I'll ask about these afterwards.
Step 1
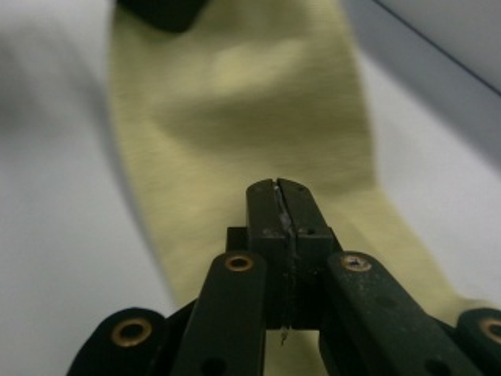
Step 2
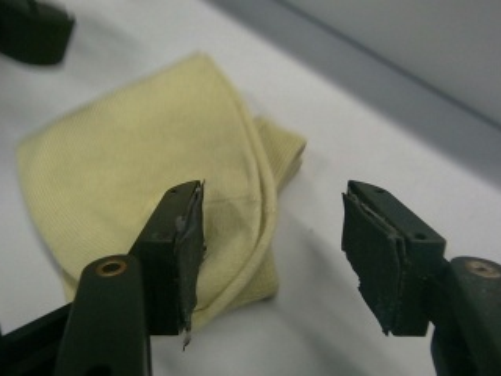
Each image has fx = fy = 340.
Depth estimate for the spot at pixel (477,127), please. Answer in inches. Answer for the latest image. About 5.9 inches.
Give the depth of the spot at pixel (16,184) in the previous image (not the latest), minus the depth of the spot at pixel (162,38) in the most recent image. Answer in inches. -2.1 inches.
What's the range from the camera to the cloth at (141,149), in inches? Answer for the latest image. About 4.6 inches.
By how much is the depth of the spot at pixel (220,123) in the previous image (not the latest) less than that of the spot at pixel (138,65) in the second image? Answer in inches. 2.6 inches.
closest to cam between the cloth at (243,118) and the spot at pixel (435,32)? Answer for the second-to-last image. The cloth at (243,118).
